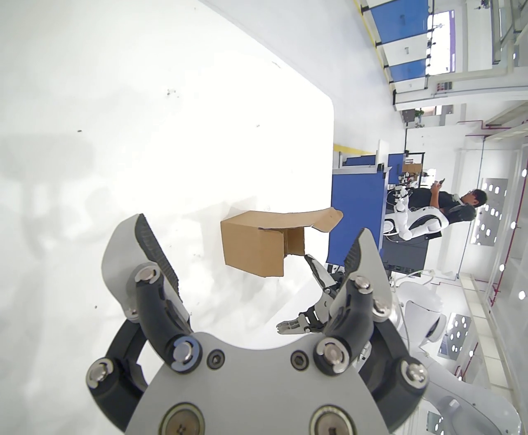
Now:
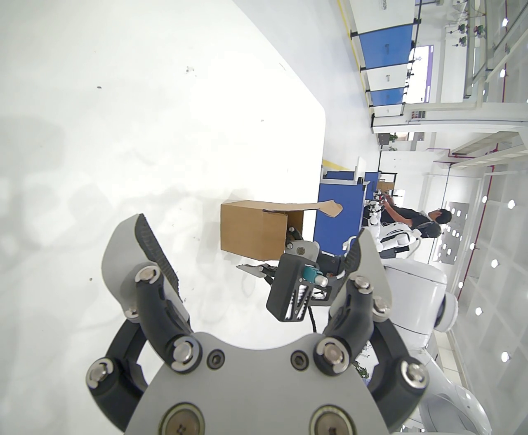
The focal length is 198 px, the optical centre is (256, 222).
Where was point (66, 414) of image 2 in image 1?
[91, 423]
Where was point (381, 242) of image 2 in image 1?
[409, 229]
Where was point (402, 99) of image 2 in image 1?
[425, 72]
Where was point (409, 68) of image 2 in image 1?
[430, 37]
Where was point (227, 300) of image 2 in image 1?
[238, 309]
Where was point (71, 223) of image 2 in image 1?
[75, 262]
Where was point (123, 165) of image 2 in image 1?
[116, 202]
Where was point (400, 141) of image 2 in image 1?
[427, 116]
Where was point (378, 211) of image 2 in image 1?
[405, 197]
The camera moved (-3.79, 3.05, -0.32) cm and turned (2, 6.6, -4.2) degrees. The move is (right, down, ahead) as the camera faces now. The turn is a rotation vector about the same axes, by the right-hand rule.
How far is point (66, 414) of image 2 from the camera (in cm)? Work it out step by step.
Match in image 1: (91, 423)
Lens distortion: too large to triangulate
Depth by eye ≈ 17.0 cm
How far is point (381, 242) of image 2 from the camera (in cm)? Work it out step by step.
Match in image 1: (409, 229)
Lens distortion: small
With the camera's turn undone = (409, 229) rotated by (-2, -6.6, 4.2) degrees = (375, 245)
Disparity in x = 375 - 381 = -6 px, too small to triangulate
Depth by eye ≈ 223.5 cm
